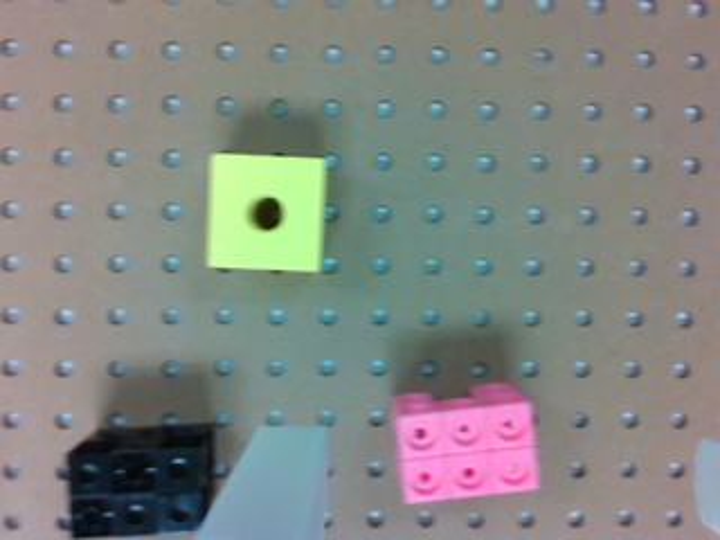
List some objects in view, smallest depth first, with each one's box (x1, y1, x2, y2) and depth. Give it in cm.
black toy brick: [68, 425, 214, 538]; 30.3 cm
pink toy brick: [394, 394, 443, 459]; 30.5 cm
pink toy brick: [439, 398, 488, 454]; 30.6 cm
pink toy brick: [470, 382, 536, 450]; 30.6 cm
pink toy brick: [400, 457, 448, 504]; 30.6 cm
pink toy brick: [490, 448, 540, 493]; 30.8 cm
pink toy brick: [446, 452, 493, 500]; 30.9 cm
yellow cube block: [207, 153, 326, 272]; 33.1 cm

